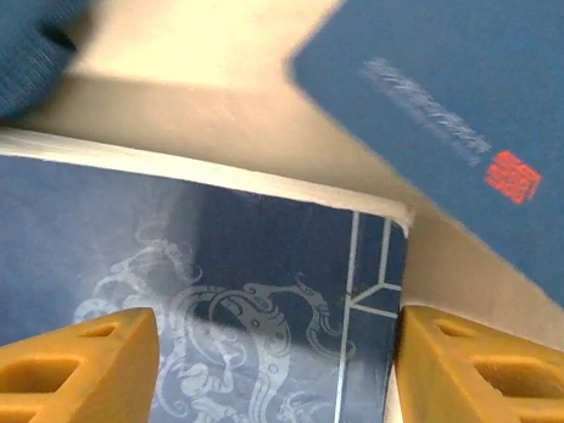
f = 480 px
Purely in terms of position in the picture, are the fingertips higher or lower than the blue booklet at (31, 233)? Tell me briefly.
The fingertips are lower in the picture.

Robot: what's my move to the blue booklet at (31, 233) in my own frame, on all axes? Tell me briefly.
Move the gripper 0.053 m left, 0.012 m up and 0.015 m forward.

